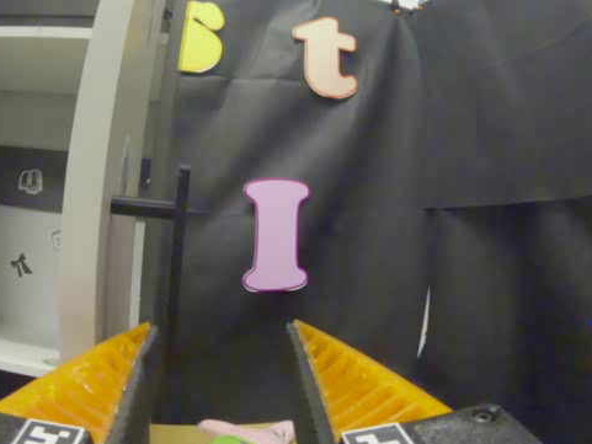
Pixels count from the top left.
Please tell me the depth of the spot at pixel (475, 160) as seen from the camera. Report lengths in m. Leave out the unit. 0.867
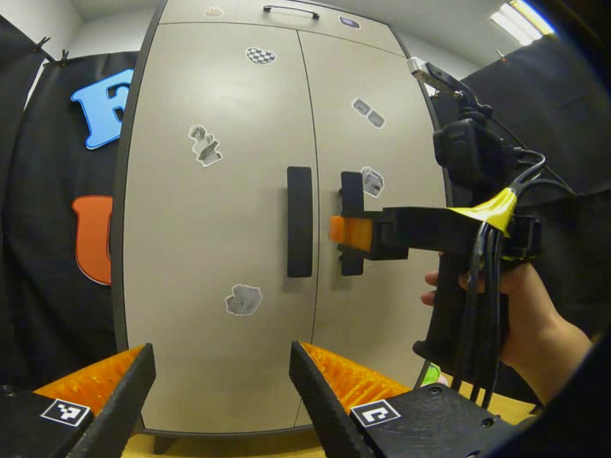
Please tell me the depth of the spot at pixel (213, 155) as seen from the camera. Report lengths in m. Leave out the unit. 0.315
